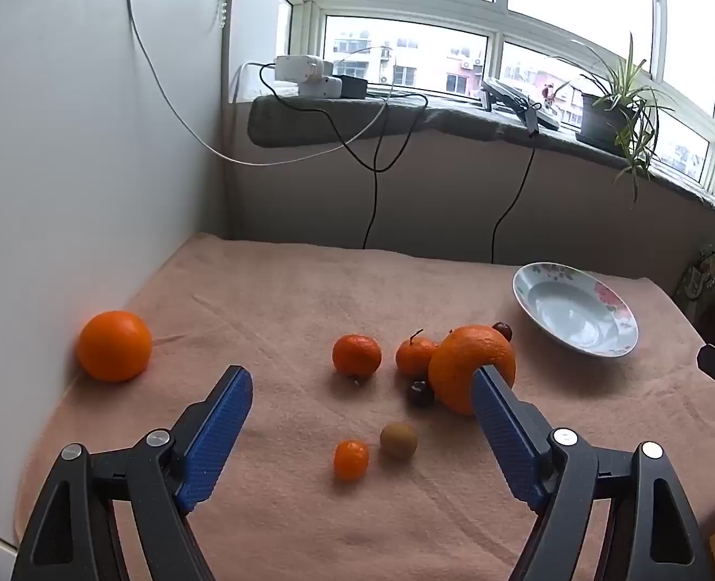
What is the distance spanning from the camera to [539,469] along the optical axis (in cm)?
6.4

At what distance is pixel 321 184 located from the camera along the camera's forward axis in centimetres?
54.6

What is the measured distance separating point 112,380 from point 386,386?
246mm

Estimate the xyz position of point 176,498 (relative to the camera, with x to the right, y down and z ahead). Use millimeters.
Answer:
(-41, 47, 56)

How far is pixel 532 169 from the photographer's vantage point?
1.669 ft

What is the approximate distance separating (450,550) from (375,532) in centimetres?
5.0

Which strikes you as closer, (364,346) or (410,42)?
(364,346)

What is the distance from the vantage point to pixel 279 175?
0.544 metres

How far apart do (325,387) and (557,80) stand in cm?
147.2

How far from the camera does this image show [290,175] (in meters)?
0.542

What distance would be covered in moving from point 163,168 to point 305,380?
317mm

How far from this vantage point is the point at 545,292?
386 millimetres

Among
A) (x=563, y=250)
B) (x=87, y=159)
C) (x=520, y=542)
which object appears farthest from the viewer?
(x=563, y=250)

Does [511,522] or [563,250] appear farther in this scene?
[563,250]

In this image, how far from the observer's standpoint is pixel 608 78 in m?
0.483

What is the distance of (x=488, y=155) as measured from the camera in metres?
0.501

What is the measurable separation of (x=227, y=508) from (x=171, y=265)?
31.9cm

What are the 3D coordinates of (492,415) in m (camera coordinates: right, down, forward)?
(0.042, 0.039, 0.093)

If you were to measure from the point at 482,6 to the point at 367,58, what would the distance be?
1.673ft

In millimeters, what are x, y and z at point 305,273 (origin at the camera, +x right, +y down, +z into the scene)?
(-63, -21, 402)

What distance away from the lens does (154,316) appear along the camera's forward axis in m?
0.315

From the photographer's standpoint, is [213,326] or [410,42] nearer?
[213,326]

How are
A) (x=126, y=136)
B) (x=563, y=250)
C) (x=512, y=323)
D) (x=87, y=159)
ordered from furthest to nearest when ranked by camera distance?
(x=563, y=250) > (x=512, y=323) > (x=126, y=136) > (x=87, y=159)
